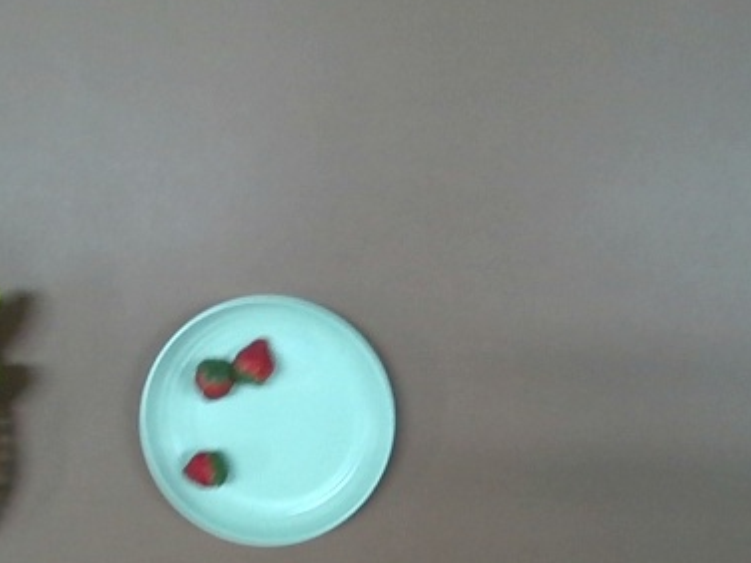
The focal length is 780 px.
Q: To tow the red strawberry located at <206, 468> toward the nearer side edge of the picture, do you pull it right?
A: No
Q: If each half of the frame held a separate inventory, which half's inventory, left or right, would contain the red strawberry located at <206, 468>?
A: Left
